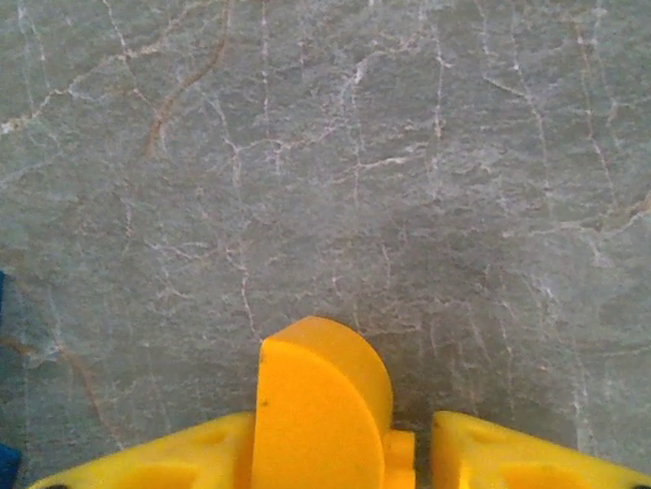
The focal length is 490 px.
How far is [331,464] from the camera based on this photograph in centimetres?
6.7

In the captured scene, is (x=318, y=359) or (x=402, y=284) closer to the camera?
(x=318, y=359)

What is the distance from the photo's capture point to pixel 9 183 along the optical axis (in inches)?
4.60

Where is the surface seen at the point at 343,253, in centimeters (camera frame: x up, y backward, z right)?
(-0.2, -10.0, 0.4)

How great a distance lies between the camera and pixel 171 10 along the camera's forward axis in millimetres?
109

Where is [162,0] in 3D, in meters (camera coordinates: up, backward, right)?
(0.054, -0.110, -0.036)

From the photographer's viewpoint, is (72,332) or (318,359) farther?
(72,332)

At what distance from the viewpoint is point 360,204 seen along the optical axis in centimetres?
9.9

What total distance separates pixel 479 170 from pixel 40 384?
10.9 centimetres

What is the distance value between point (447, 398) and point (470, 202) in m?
0.04

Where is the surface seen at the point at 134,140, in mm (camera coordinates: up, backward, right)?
(23, -110, -43)

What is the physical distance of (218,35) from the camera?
107 millimetres

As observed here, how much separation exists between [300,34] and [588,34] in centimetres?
5.7

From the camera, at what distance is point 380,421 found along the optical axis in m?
0.07

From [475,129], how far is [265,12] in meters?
0.05

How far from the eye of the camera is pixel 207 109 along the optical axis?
10.7 centimetres

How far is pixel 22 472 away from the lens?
114 millimetres

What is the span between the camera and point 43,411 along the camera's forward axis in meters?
0.11
